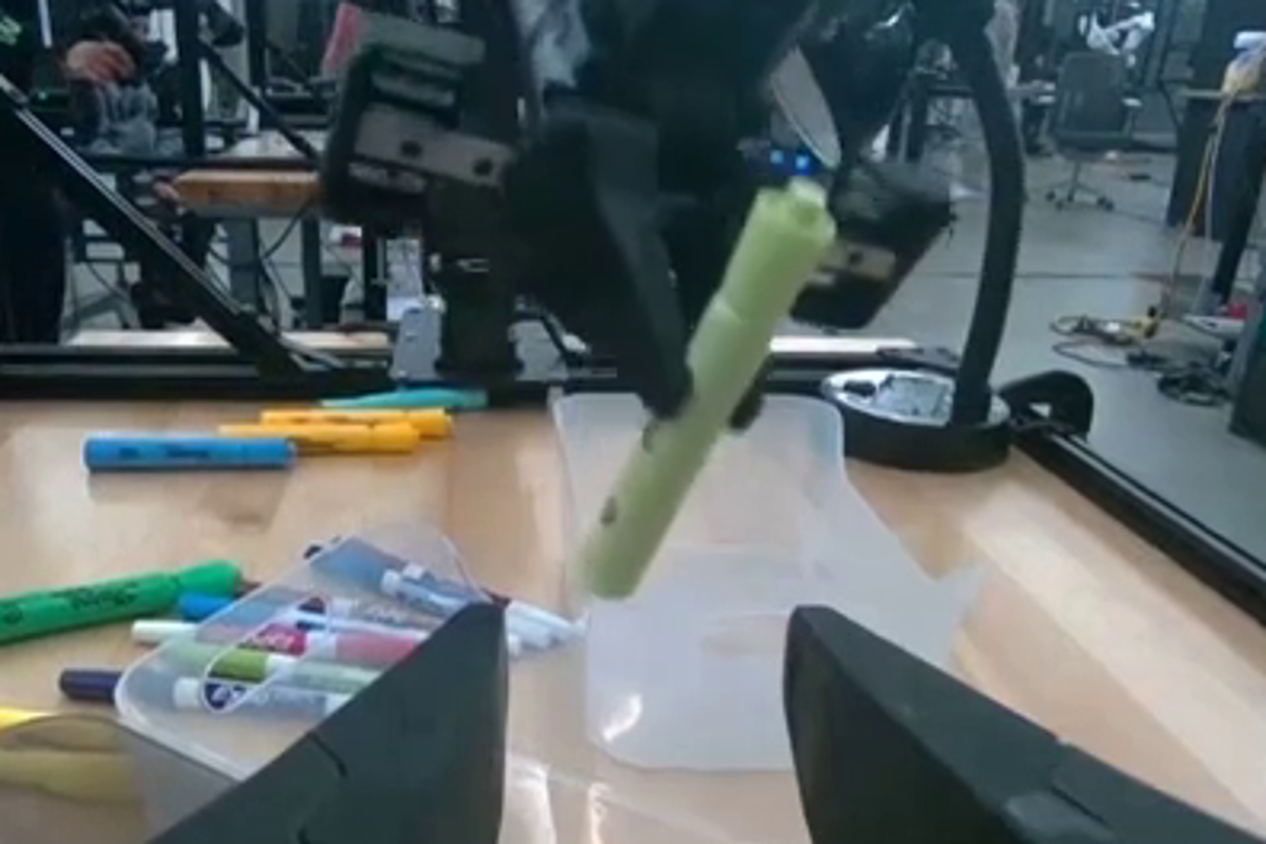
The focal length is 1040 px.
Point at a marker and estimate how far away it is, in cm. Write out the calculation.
Location: (698, 401)
Edge pixels: (591, 597), (816, 184)
Apparent size = sqrt((816 - 591)^2 + (597 - 184)^2) = 470 px
Real size: about 10.1 cm
Depth = focal length * real size / apparent size = 1040 * 10.1 / 470 = 22.3 cm
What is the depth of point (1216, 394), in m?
3.403
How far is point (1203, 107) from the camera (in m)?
3.992
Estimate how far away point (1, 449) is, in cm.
66.6
